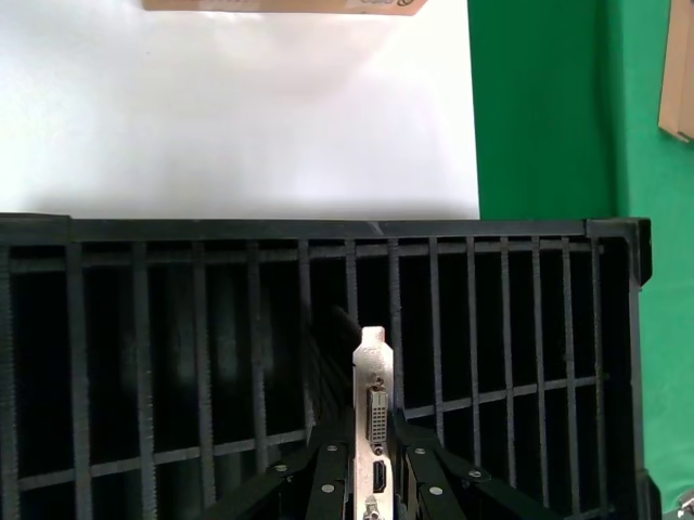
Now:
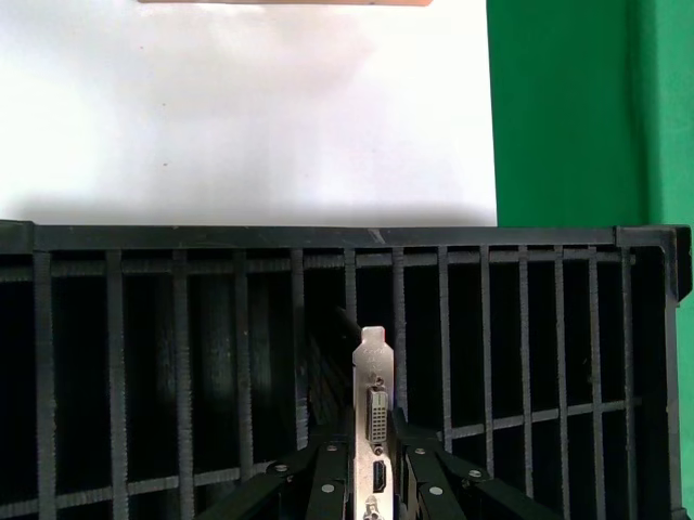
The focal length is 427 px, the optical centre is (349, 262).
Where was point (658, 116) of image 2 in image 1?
[625, 118]
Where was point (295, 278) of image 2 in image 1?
[302, 268]
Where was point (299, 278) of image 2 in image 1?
[306, 268]
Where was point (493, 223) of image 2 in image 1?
[477, 216]
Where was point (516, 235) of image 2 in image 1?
[498, 227]
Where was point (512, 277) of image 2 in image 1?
[495, 266]
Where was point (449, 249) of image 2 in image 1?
[439, 240]
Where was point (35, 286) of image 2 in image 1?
[67, 275]
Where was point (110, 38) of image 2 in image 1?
[119, 44]
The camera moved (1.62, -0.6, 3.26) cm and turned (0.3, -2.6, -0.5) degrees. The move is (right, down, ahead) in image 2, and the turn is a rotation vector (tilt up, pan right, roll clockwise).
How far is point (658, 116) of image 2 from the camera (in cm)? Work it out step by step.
In image 1: (625, 118)
Lens distortion: small
Without the rotation = (625, 118) rotated by (-0.3, 2.6, 0.5) degrees = (654, 119)
Shift in x = 654 - 658 = -4 px, too small to triangulate
Depth by eye ≈ 61.3 cm
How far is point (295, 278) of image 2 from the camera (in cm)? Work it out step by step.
In image 1: (302, 268)
Lens distortion: small
Without the rotation = (302, 268) rotated by (-0.3, 2.6, 0.5) degrees = (321, 270)
Shift in x = 321 - 295 = 26 px
Pixels from centre = 321 - 349 = -28 px
Depth = (focal length × move right - pixels from centre × move ahead) / shift = (427 × 1.62 - (-28) × 3.26) / 26 = (691.74 - (-91.28)) / 26 = 783.02 / 26 = 30.1 cm
